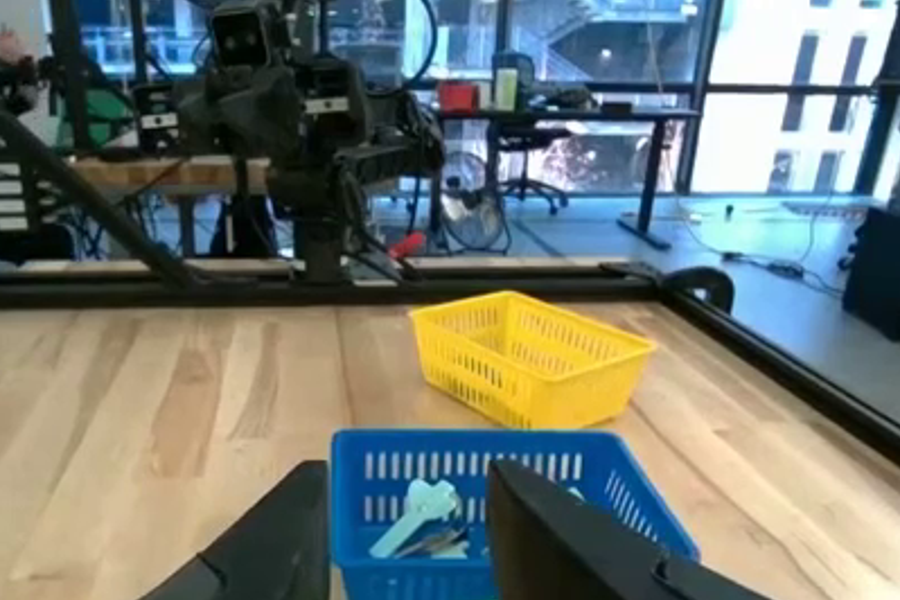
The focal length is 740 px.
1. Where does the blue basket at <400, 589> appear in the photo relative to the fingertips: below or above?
In the photo, the blue basket at <400, 589> is below the fingertips.
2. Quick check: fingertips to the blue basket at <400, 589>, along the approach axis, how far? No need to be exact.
Close to 16 centimeters.
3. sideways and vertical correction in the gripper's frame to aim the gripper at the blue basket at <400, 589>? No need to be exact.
The gripper should go 1 centimeter right and 13 centimeters down.
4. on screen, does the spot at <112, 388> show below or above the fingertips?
In the image, the spot at <112, 388> is above the fingertips.
